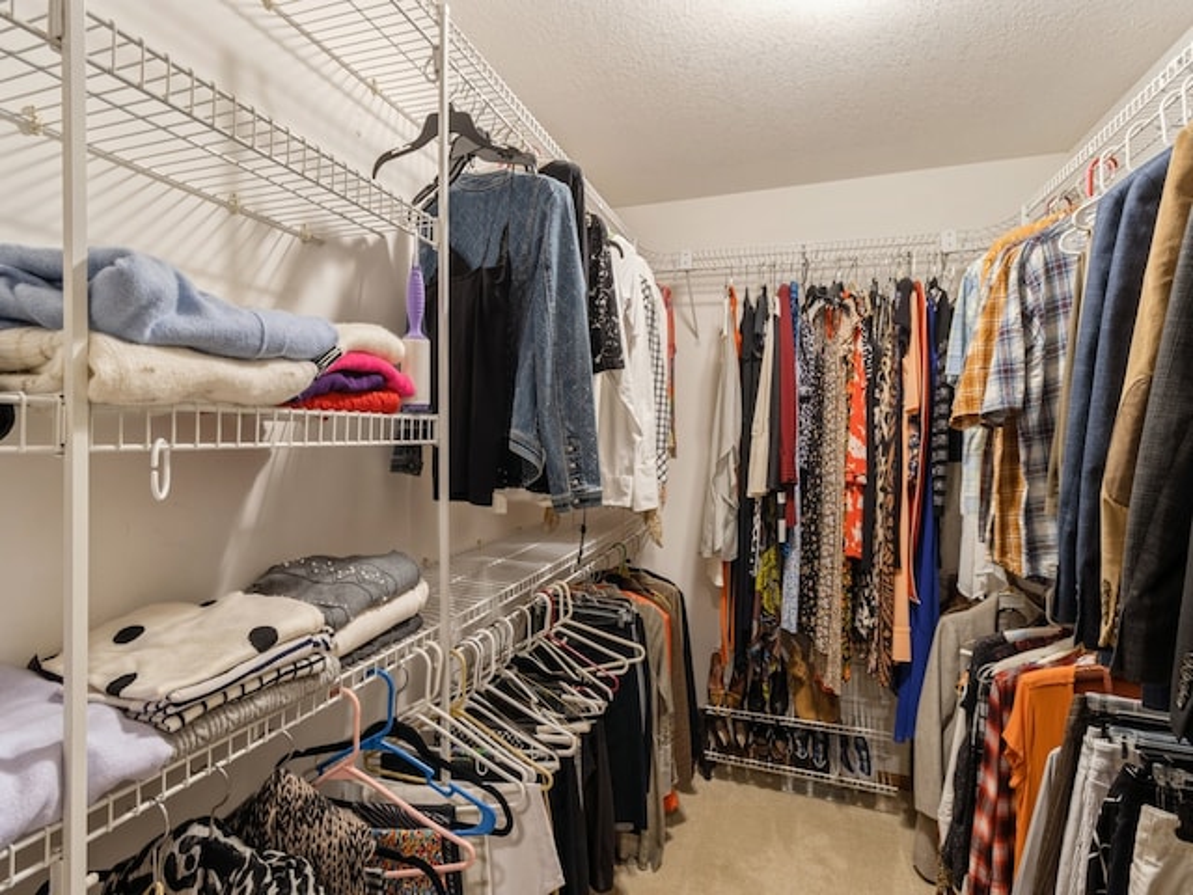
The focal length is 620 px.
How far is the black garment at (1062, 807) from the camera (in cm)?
113.0
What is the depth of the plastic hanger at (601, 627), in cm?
161.0
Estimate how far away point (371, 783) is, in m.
0.904
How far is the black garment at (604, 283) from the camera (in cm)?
148.6
